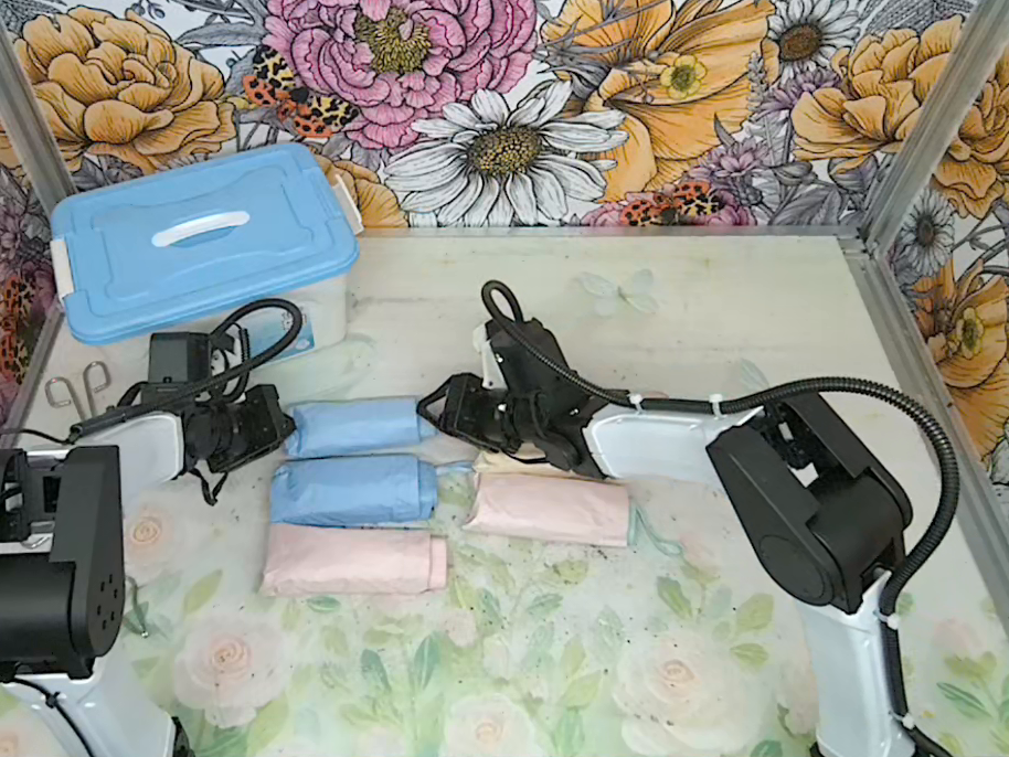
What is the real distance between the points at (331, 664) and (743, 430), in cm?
50.3
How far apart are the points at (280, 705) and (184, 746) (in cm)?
14.1
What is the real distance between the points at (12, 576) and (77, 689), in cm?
9.0
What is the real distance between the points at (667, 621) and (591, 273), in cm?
49.4
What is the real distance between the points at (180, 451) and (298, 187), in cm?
43.8
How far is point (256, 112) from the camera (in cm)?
112.2
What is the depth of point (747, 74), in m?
1.08
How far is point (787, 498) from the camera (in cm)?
55.2
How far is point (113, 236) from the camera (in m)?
0.99
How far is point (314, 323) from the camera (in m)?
1.05
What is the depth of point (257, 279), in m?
0.95
